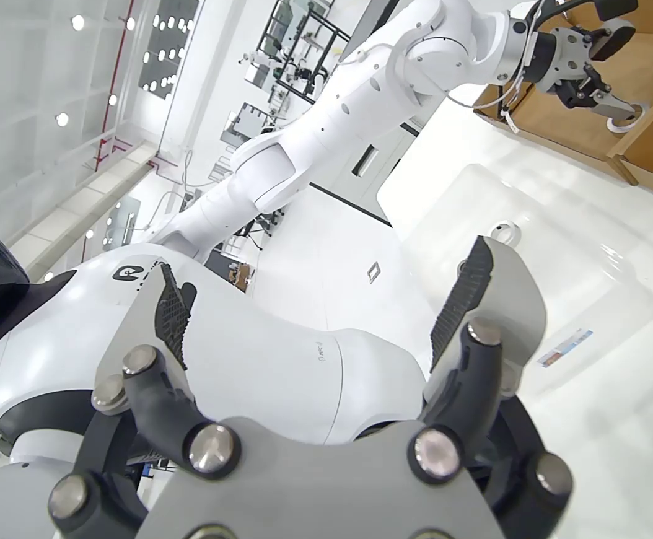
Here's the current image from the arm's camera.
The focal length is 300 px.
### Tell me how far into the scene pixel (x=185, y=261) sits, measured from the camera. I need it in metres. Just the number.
0.455

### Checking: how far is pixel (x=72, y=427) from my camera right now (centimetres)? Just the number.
30.3

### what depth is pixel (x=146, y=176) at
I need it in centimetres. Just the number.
526.9

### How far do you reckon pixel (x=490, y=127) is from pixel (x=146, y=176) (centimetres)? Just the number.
610.9

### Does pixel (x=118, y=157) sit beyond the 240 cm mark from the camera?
Yes.

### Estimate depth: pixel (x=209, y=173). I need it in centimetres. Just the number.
551.9

